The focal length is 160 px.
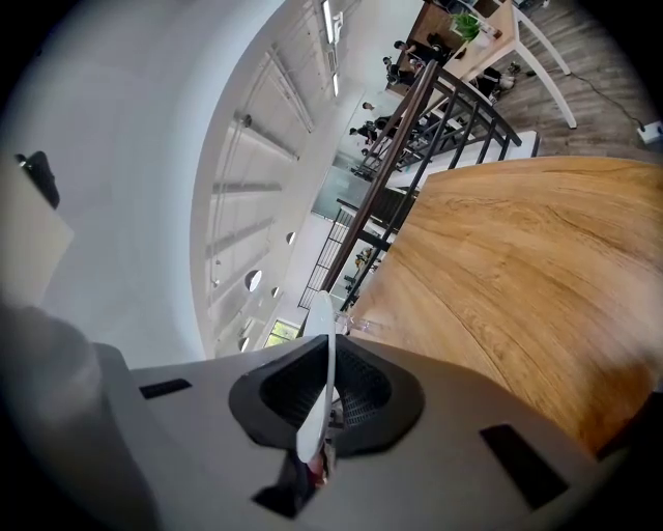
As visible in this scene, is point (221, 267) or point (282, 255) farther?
point (282, 255)

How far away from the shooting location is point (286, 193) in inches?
201.98

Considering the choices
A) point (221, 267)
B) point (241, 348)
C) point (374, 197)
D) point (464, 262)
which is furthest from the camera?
point (241, 348)

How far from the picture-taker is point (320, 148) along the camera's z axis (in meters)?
4.574

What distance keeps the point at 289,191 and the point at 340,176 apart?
1872mm

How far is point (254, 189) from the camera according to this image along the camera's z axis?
369.4 centimetres

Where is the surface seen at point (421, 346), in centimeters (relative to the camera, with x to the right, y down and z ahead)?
(24.7, 24.1, 36.4)

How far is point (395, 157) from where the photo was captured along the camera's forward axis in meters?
0.726

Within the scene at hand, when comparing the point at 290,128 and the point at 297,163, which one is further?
the point at 297,163

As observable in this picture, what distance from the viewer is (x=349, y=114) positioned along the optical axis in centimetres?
399.9

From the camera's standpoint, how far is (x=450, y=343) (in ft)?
0.944

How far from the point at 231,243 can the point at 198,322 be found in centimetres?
259.2

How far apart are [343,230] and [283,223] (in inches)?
87.72

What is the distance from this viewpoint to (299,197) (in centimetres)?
519.6

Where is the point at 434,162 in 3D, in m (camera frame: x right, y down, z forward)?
(1.520, -1.441, 1.843)

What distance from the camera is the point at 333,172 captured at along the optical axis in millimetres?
5145

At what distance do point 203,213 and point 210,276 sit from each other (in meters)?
2.724
